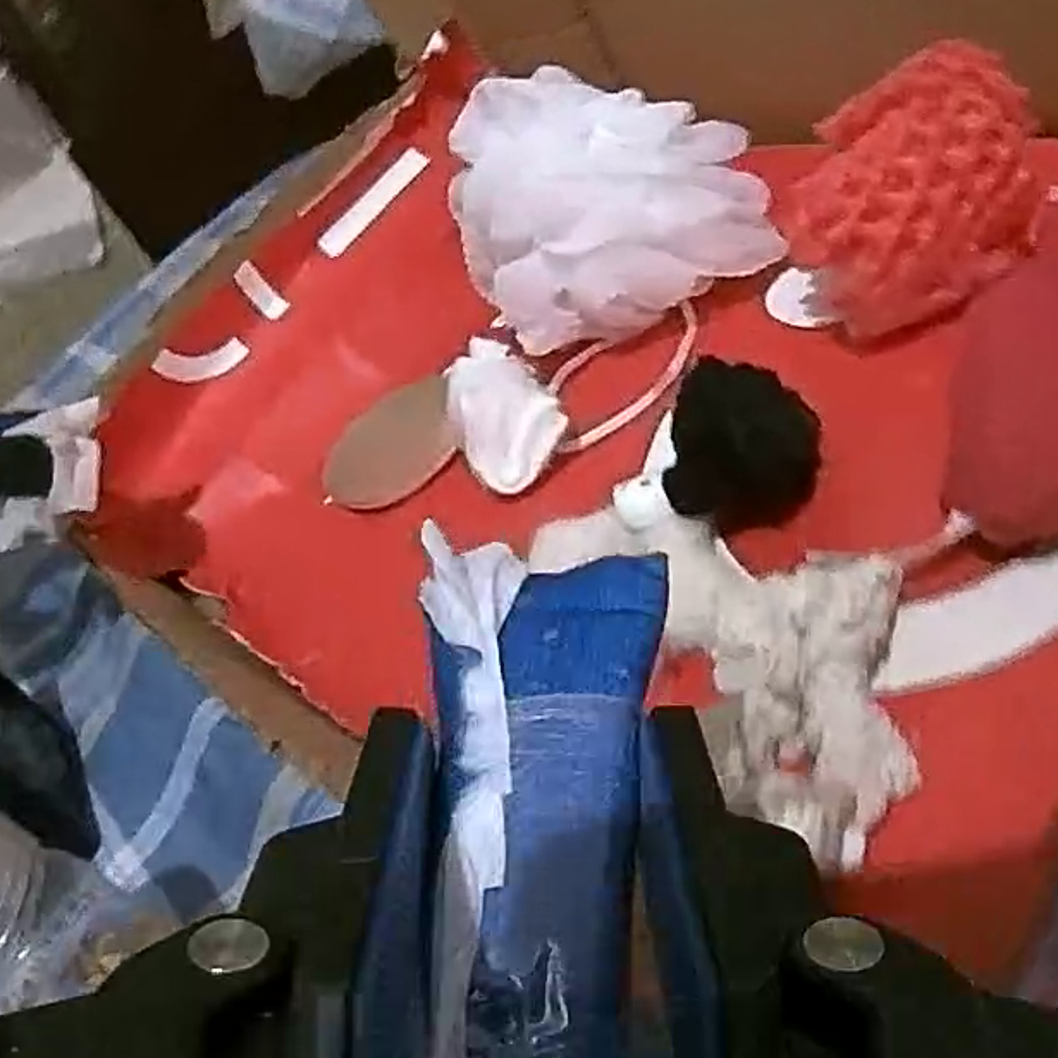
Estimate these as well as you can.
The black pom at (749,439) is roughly 33 millimeters across.
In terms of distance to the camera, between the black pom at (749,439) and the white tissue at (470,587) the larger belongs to the black pom.
